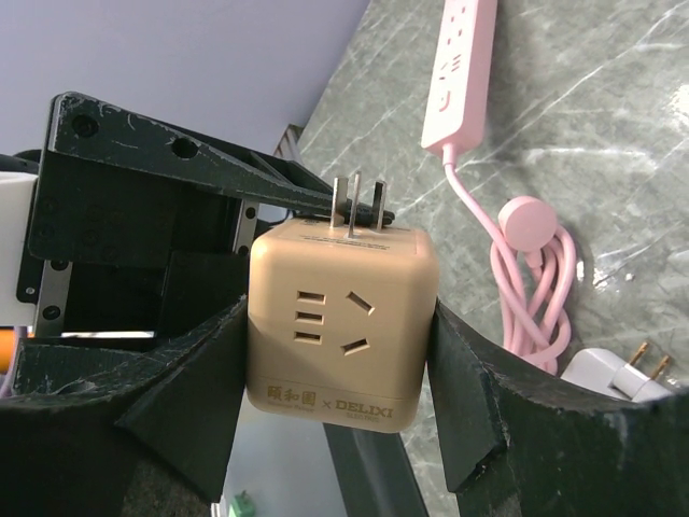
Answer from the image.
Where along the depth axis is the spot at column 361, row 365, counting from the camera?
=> 0.125 m.
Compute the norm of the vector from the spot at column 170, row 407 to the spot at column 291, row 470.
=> 0.553 m.
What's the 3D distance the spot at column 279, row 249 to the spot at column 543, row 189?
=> 0.268 m.
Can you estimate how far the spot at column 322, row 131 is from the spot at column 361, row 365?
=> 0.573 m.
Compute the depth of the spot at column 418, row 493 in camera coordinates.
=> 0.381 m.
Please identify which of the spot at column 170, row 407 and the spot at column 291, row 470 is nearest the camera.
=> The spot at column 170, row 407.
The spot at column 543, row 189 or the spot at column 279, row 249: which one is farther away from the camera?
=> The spot at column 543, row 189.
